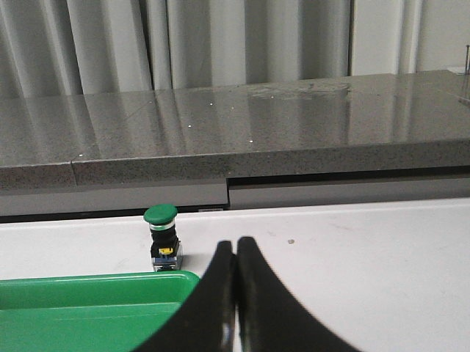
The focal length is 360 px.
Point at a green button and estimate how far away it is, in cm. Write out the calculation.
Pixel: (160, 214)
Opposite edges: (144, 216), (177, 212)
Apparent size = sqrt((177 - 144)^2 + (216 - 212)^2) = 33 px
True size: about 3.8 cm
Distance from the camera = focal length * true size / apparent size = 360 * 3.8 / 33 = 41.5 cm
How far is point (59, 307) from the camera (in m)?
0.391
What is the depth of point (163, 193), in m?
0.563
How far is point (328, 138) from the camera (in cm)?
55.0
